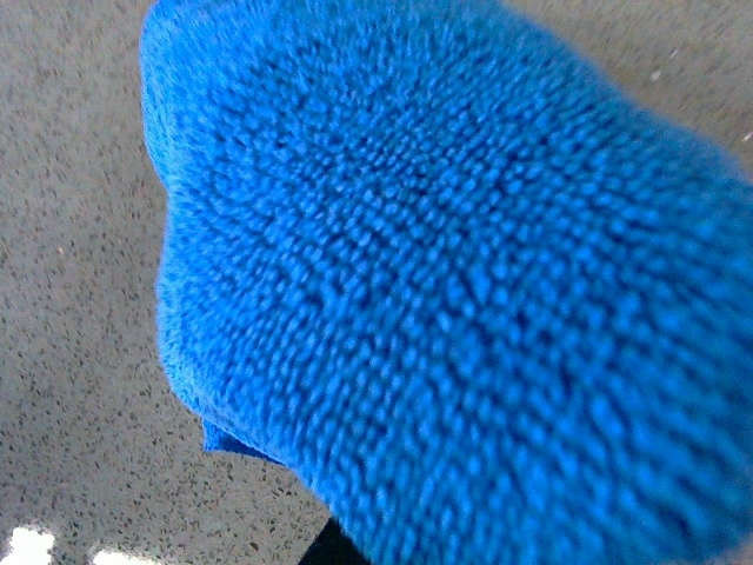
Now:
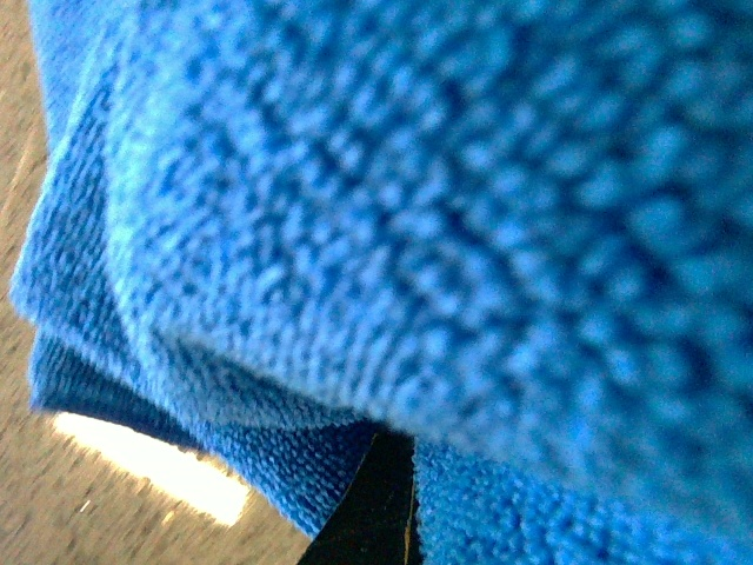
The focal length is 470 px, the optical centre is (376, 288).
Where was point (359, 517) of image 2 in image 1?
on the gripper
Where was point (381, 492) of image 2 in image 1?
on the gripper
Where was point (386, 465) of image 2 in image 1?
on the gripper
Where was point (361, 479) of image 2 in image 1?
on the gripper
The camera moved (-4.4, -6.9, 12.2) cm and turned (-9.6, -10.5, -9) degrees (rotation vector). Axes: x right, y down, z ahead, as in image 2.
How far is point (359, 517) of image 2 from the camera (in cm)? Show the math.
Same point in image 1: it moves with the camera, so can't triangulate
Depth ≈ 6.3 cm
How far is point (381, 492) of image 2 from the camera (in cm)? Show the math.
Same point in image 1: it moves with the camera, so can't triangulate
Depth ≈ 6.7 cm
